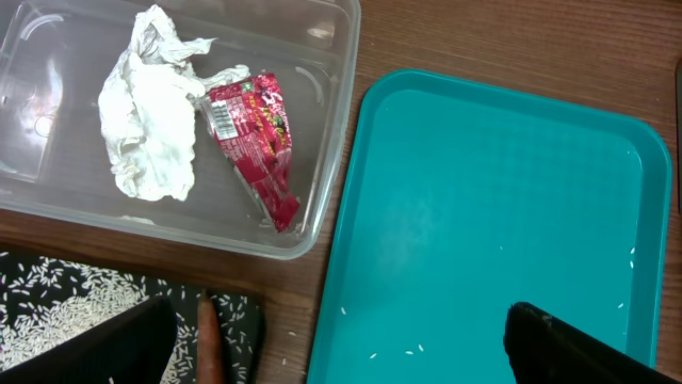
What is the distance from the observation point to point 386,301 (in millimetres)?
308

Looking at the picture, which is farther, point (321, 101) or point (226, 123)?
point (321, 101)

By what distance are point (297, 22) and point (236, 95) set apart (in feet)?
0.28

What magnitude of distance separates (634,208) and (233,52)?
0.41m

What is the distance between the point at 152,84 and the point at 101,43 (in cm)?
9.1

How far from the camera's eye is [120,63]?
274 mm

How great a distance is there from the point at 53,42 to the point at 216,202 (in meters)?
0.21

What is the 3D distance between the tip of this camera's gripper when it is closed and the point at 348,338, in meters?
0.23

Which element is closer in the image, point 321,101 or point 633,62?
point 321,101

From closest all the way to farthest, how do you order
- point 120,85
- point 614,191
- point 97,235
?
point 120,85 < point 97,235 < point 614,191

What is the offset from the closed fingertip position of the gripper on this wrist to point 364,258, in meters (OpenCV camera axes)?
(0.021, 0.025, 0.216)

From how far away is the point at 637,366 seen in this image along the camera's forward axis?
0.06m

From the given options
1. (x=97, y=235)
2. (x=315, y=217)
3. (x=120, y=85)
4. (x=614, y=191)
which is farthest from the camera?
(x=614, y=191)

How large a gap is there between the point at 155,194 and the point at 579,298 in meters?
0.39

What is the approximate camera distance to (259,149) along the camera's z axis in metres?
0.30

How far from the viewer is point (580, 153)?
0.34 metres

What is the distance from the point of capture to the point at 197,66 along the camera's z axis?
0.31 metres

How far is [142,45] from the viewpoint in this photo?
0.916 ft

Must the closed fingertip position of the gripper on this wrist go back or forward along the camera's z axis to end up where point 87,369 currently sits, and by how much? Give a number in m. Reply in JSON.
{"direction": "back", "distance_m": 0.032}

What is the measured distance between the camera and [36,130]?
30.1 cm

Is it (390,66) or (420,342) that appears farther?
(390,66)

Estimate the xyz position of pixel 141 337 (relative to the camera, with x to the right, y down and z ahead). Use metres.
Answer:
(-0.046, 0.033, 0.079)

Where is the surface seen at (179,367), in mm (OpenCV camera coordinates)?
(-137, 147, 290)

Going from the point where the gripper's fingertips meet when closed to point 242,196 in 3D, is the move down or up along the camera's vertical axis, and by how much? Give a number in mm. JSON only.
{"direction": "up", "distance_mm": 30}

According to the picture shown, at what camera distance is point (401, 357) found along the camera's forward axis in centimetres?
30.3

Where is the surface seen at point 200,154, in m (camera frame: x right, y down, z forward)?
(-0.124, -0.034, 0.304)

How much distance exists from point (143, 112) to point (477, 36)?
31.7cm
